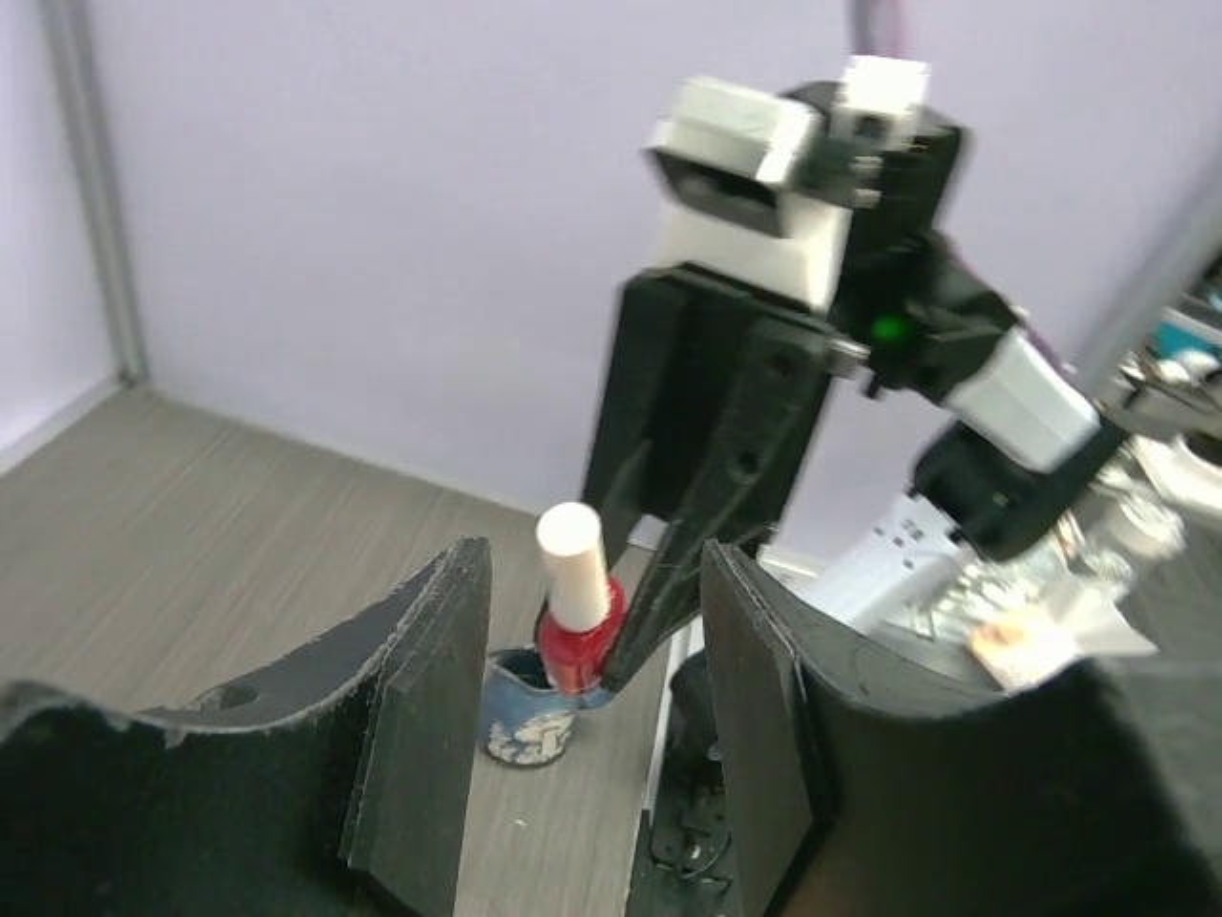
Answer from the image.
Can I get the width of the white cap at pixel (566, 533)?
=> Approximately 1.4 centimetres.
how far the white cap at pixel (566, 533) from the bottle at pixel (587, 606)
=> They're about 3.0 centimetres apart.
